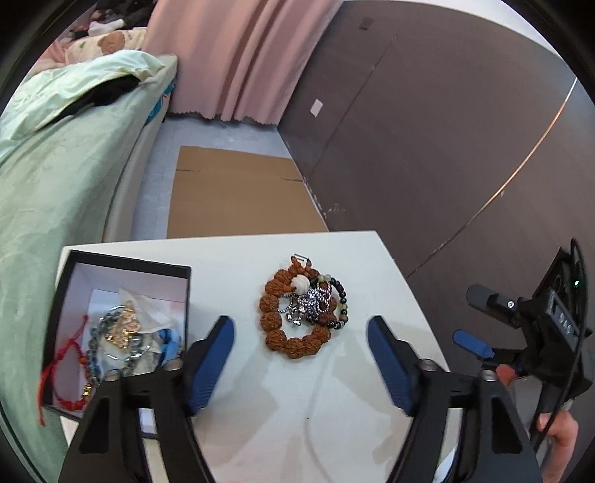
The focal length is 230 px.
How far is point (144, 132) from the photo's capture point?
0.57 metres

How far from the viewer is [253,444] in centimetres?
13.5

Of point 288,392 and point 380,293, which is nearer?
point 288,392

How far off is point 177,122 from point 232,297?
148.7cm

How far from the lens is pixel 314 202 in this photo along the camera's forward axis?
3.700 ft

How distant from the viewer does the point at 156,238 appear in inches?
26.34

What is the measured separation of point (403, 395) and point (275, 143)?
155.5 centimetres

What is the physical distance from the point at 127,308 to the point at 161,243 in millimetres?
84

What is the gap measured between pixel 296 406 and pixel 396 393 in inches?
5.23

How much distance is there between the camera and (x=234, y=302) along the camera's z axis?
0.20 m

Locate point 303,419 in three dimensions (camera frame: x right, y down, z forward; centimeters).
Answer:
(0.4, 14.0, 16.3)

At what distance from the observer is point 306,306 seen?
21.7 centimetres

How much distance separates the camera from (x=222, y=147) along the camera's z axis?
1126 mm

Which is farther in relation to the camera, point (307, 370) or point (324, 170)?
point (324, 170)

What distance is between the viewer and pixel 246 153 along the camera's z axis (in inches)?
46.22

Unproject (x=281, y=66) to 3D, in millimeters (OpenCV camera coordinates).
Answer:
(-108, -1181, 1037)

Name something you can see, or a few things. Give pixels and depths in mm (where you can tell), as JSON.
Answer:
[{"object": "dark wall", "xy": [428, 130], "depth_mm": 565}, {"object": "white table", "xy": [335, 409], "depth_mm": 179}, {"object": "green cover", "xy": [48, 178]}, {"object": "black box", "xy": [112, 268], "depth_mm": 125}]

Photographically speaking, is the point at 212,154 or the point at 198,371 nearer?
the point at 198,371
